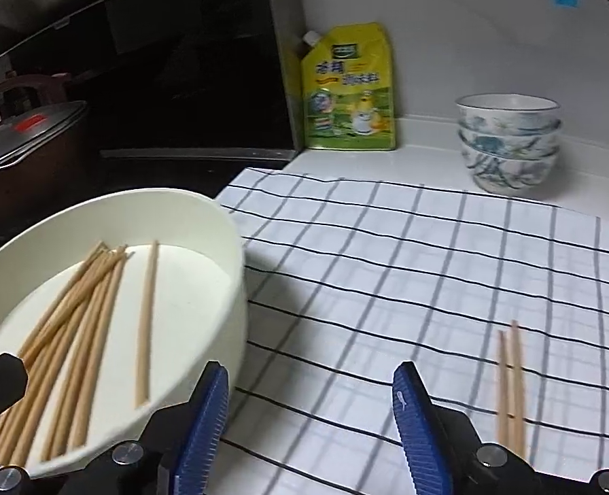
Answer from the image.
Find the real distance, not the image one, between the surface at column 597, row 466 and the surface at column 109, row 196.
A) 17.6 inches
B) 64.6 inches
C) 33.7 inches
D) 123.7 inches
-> A)
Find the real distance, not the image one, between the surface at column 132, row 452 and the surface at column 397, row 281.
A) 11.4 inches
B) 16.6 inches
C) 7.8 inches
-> A)
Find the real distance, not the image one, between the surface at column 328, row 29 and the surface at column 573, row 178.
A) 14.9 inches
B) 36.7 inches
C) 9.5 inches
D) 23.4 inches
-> A)
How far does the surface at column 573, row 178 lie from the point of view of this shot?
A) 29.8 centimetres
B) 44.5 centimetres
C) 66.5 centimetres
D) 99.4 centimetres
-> B)
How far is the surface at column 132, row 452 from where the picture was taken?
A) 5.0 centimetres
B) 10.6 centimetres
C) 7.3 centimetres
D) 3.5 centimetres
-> C)
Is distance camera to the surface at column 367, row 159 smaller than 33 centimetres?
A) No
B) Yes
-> A)
